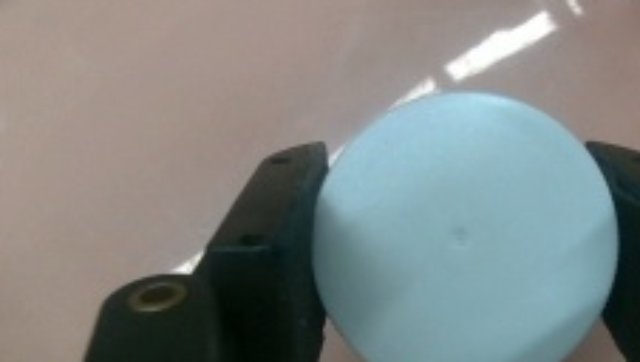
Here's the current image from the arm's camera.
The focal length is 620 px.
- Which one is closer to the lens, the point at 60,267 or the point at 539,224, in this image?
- The point at 539,224.
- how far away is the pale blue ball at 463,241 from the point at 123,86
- About 11.6cm.
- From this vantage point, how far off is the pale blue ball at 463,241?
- About 7.3cm.
